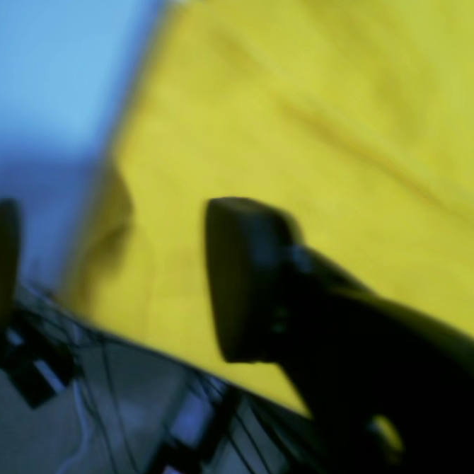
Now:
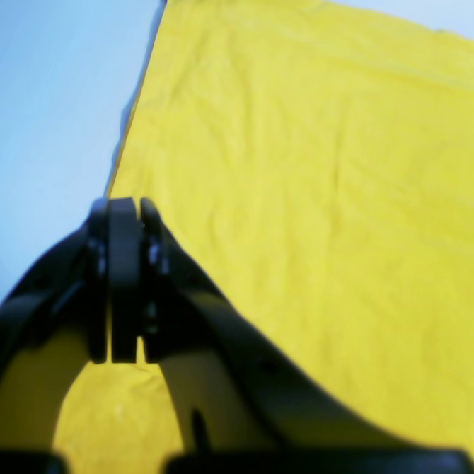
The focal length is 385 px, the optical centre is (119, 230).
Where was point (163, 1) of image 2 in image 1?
out of view
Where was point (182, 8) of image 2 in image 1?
out of view
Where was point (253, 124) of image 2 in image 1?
out of view
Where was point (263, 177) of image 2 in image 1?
out of view
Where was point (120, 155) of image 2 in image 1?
out of view
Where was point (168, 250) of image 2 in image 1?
on the gripper
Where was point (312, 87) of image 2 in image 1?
out of view
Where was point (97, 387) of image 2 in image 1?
[233, 96]
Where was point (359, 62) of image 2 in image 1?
out of view
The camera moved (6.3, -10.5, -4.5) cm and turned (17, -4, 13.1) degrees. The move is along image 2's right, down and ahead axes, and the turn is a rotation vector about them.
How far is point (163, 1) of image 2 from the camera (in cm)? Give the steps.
In image 1: out of view, so can't triangulate
Estimated depth ≈ 30.1 cm
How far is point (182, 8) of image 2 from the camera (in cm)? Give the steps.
In image 1: out of view, so can't triangulate
Estimated depth ≈ 29.6 cm
